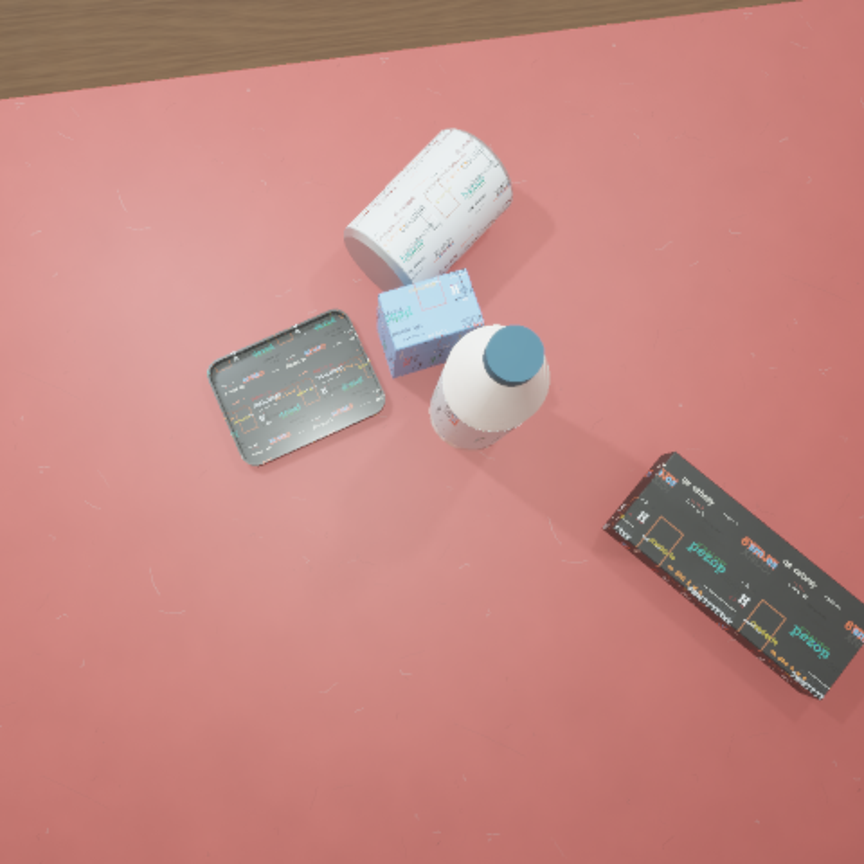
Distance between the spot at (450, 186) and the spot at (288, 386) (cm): 18.6
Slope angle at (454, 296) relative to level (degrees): 0
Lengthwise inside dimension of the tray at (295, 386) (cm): 11.3
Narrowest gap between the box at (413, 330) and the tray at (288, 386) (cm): 1.1
